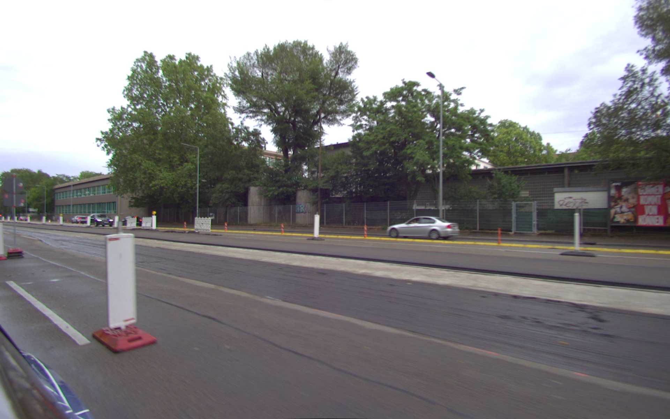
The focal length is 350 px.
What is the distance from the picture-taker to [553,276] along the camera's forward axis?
7.36 metres

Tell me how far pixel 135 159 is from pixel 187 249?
139 feet

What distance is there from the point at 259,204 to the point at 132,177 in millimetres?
21882

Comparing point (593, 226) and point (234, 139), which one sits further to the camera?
point (234, 139)

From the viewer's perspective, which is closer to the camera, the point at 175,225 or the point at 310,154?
the point at 310,154

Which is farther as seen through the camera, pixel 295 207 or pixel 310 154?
pixel 295 207

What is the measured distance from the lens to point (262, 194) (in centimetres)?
4112

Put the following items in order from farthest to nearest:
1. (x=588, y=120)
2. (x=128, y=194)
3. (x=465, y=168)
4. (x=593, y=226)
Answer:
(x=128, y=194)
(x=465, y=168)
(x=593, y=226)
(x=588, y=120)

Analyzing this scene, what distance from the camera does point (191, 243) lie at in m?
18.1

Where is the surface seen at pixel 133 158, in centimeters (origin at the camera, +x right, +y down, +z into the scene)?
(-2919, -718, 5166)

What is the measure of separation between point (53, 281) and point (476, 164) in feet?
76.6

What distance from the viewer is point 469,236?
65.1 ft

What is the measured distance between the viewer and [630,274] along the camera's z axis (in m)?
7.20

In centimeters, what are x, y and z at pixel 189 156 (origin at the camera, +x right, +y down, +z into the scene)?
(-2206, -790, 5483)

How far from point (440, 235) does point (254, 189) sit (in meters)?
29.6

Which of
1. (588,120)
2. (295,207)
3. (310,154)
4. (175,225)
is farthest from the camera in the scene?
(175,225)

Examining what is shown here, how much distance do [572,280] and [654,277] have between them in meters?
1.48

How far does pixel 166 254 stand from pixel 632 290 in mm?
14724

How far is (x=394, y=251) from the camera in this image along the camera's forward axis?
11921mm

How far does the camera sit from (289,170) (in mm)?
41812

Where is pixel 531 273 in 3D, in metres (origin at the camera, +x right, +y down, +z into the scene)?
(4.52, 1.42, 7.79)

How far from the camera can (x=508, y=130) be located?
201 feet

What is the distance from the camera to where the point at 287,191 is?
38.6 m
